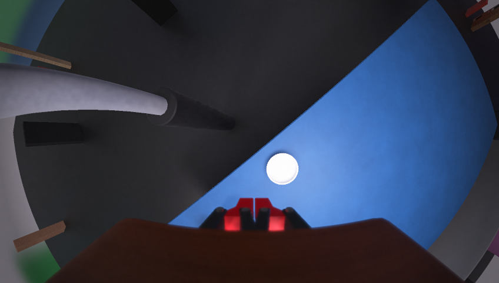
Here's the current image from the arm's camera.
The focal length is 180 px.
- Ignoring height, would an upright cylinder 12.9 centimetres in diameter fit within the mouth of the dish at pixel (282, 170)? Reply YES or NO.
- NO
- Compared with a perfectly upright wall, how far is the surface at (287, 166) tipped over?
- 90 degrees
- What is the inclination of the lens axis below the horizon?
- 83 degrees
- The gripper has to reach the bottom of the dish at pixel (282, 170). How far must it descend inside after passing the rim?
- 0.8 centimetres
